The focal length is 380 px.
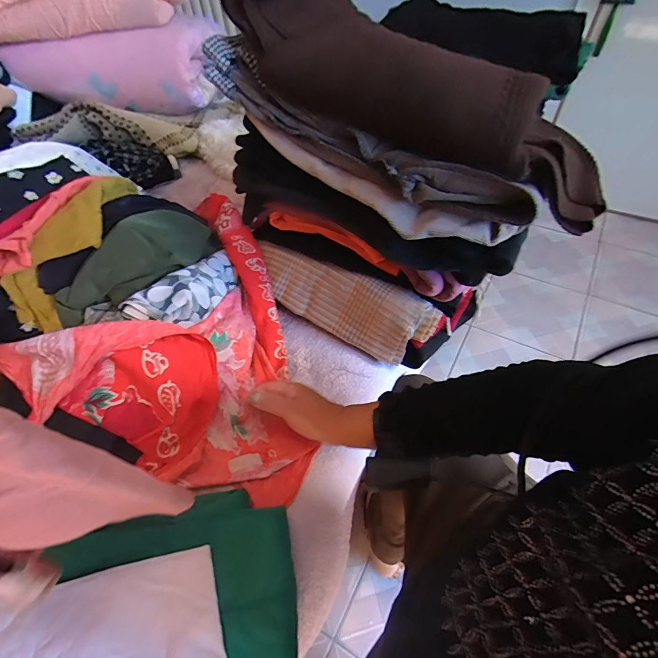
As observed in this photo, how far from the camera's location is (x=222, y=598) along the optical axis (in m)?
0.369

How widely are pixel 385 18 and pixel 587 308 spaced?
3.567ft

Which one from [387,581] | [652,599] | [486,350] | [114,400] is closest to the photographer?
[652,599]

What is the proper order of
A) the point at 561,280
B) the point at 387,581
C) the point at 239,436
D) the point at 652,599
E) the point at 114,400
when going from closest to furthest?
the point at 652,599 < the point at 114,400 < the point at 239,436 < the point at 387,581 < the point at 561,280

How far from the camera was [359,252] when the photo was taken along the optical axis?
0.561 m

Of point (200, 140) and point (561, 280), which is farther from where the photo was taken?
point (561, 280)

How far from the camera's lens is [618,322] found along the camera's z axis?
1.176 metres

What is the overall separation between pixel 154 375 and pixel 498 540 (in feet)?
1.343

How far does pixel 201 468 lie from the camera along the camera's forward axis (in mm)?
486

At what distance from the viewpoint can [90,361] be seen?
0.473 m

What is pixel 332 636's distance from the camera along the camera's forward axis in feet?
2.476

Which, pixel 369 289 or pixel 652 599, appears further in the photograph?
pixel 369 289

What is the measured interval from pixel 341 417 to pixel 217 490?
0.643 feet

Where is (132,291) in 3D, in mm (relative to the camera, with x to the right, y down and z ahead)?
(-281, -53, 540)

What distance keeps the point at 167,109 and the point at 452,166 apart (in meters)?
0.977

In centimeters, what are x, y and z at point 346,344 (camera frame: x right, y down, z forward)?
(2.8, 2.4, 61.0)

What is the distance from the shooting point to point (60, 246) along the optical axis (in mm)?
516

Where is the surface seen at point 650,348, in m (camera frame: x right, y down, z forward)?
(0.969, 0.059, 1.138)

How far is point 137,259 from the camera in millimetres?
538

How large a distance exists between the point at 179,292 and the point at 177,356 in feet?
0.289

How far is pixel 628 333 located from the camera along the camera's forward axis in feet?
3.799

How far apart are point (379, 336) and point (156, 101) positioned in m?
0.948

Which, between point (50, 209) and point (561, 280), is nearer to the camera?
point (50, 209)
